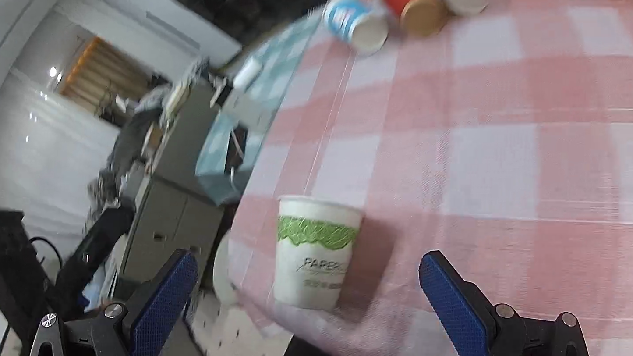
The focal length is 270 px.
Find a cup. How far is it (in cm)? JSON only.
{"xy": [316, 235], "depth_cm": 19.3}
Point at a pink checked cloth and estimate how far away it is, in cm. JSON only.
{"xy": [491, 142], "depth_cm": 17.6}
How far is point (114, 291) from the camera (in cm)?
99.1
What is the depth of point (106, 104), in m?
3.15
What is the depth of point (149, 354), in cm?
6.1
